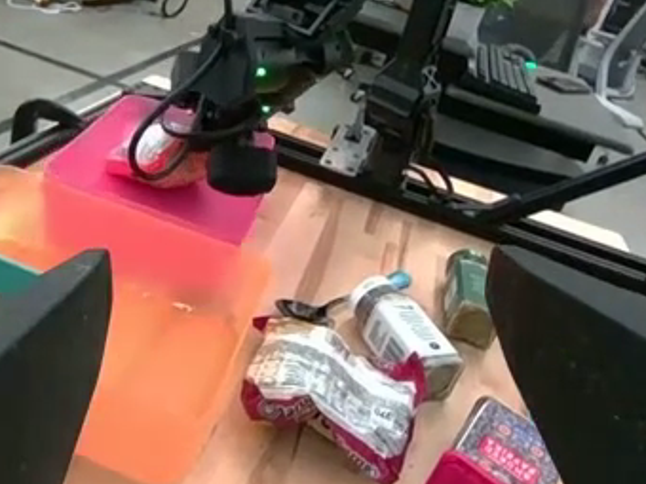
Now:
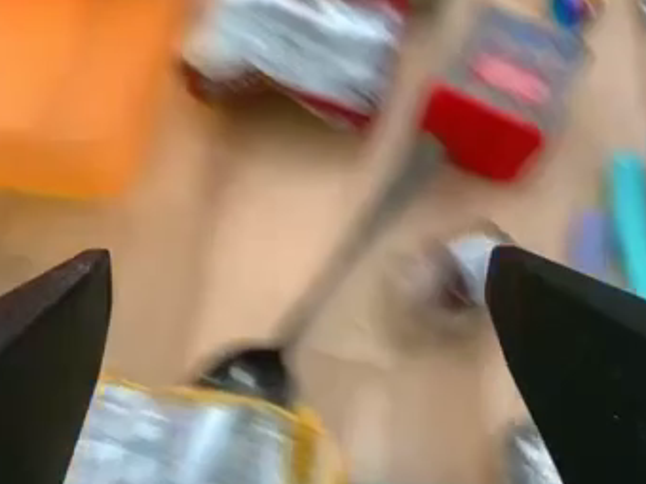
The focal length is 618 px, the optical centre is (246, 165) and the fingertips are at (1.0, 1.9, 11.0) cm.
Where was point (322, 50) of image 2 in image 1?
[360, 401]
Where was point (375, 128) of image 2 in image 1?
[396, 480]
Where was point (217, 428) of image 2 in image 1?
out of view
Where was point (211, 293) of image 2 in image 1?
out of view
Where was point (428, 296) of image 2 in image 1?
out of view
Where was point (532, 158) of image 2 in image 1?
out of view
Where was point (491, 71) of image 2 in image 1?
[492, 448]
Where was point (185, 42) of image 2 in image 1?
[249, 365]
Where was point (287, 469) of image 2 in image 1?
out of view
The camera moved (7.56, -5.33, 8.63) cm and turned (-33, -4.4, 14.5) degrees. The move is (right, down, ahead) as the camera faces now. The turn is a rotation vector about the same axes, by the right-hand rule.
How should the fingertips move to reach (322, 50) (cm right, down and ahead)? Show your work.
Match in image 1: (360, 401)
Lens distortion: small
With the camera's turn undone = (360, 401) rotated by (33, 4.4, -14.5) degrees = (416, -5)
Shift in x = 416 - 322 = 94 px
Pixels from centre = 416 - 246 = 170 px
Depth = (focal length * move right - pixels from centre * move ahead) / shift = (618 * 7.56 - 170 * 8.63) / 94 = (4672.08 - 1467.1) / 94 = 3204.98 / 94 = 34.1 cm
Right of the camera = (x - centre x) * depth / focal length = (322 - 246) * 34.1 / 618 = 4.2 cm
Down from the camera = (y - centre y) * depth / focal length = (50 - 165) * 34.1 / 618 = -6.3 cm
From the fingertips = (right, down, depth) - fingertips = (4.2, -6.3, 34.1) - (1.0, 1.9, 11.0) = (3.2, -8.2, 23.1) cm
Would the fingertips close on that exact spot? no
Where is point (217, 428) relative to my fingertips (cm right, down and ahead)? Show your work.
Match in image 1: out of view, so can't triangulate
Depth by eye ≈ 22.4 cm
Right of the camera = (x - centre x) * depth / focal length = (217 - 246) * 22.4 / 618 = -1.1 cm
Down from the camera = (y - centre y) * depth / focal length = (428 - 165) * 22.4 / 618 = 9.5 cm
From the fingertips = (right, down, depth) - fingertips = (-1.1, 9.5, 22.4) - (1.0, 1.9, 11.0) = (-2.1, 7.6, 11.4) cm
Would the fingertips close on that exact spot? no
